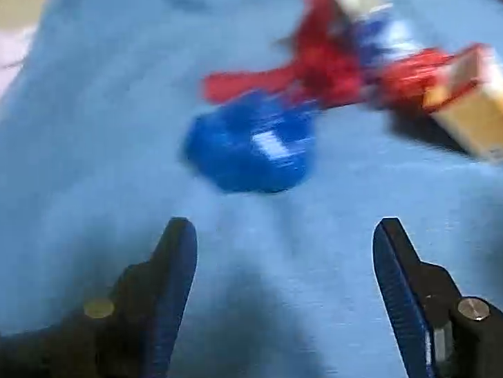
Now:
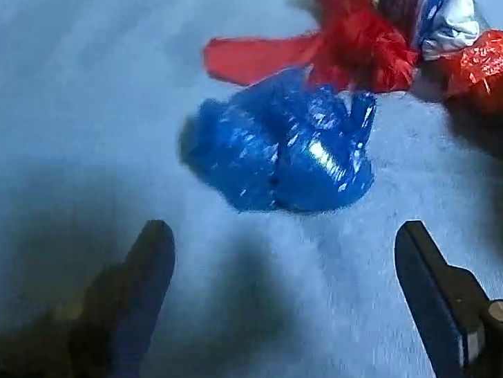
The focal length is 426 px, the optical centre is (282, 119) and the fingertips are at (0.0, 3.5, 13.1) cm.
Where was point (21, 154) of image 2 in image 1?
[62, 167]
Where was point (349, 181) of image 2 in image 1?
[294, 163]
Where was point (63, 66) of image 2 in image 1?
[93, 102]
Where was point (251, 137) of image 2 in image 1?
[225, 136]
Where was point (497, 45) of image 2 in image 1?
[427, 58]
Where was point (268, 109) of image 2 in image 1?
[239, 114]
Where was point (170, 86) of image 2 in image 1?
[177, 113]
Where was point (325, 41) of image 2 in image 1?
[296, 69]
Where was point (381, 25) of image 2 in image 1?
[335, 52]
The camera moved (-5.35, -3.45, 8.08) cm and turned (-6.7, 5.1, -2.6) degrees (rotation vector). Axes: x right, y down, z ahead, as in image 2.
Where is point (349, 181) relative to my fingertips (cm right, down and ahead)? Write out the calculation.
Same point in image 1: (294, 163)
Lens distortion: small
Corrected for the turn = (294, 163) rotated by (6.7, -5.1, 2.6) degrees = (255, 113)
Shift in x = 255 - 349 = -94 px
Pixels from centre = 255 - 282 = -27 px
Depth = (focal length × move right - pixels from centre × move ahead) / shift = (426 × (-5.35) - (-27) × 8.08) / (-94) = (-2279.1 - (-218.16)) / (-94) = -2060.94 / (-94) = 21.9 cm
Right of the camera = (x - centre x) × depth / focal length = (349 - 282) × 21.9 / 426 = 3.4 cm
Down from the camera = (y - centre y) × depth / focal length = (181 - 119) × 21.9 / 426 = 3.2 cm
From the fingertips = (right, down, depth) - fingertips = (3.4, 3.2, 21.9) - (0.0, 3.5, 13.1) = (3.4, -0.3, 8.8) cm
If I closed now, would that point be between the fingertips? no
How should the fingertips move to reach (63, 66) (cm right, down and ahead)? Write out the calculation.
Same point in image 1: (93, 102)
Lens distortion: large, but it mostly cancels out here
Corrected for the turn = (93, 102) rotated by (6.7, -5.1, 2.6) degrees = (45, 40)
Shift in y = 40 - 66 = -26 px
Pixels from centre = 40 - 119 = -79 px
Depth = (focal length × move down - pixels from centre × move ahead) / shift = (426 × (-3.45) - (-79) × 8.08) / (-26) = (-1469.7 - (-638.32)) / (-26) = -831.38 / (-26) = 32.0 cm
Right of the camera ≈ -18.2 cm
Down from the camera ≈ -4.4 cm
From the fingertips = (right, down, depth) - fingertips = (-18.2, -4.4, 32.0) - (0.0, 3.5, 13.1) = (-18.2, -7.9, 18.9) cm
If I closed now, would that point be between the fingertips? no
